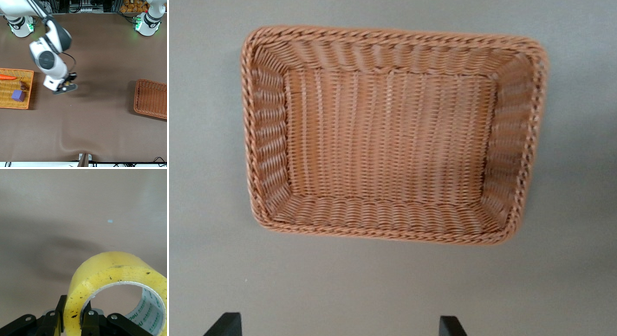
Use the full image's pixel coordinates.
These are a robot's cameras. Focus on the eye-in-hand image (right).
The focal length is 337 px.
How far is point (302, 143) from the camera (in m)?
0.461
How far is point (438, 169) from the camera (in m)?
0.462
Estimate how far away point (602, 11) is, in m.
0.402
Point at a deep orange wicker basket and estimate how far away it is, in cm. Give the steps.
Pixel: (268, 126)
Opposite edges: (244, 127), (536, 142)
Size in the image = √((536 − 244)² + (142 − 127)²) = 292 px
Real size ≈ 34.4 cm
Depth = focal length × real size / size in the image = 337 × 34.4 / 292 = 39.7 cm
